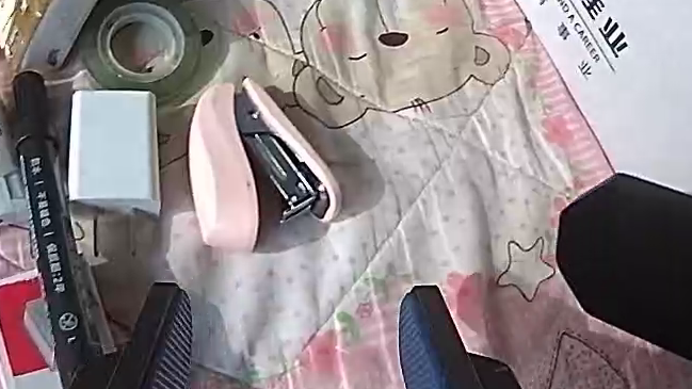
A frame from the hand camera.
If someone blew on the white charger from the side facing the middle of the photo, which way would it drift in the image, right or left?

Left

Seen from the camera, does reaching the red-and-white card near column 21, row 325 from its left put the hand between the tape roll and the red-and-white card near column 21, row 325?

No

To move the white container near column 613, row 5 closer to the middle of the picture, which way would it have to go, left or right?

Left

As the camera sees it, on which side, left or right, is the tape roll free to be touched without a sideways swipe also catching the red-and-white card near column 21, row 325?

Right

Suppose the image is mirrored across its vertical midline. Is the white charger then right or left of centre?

Right

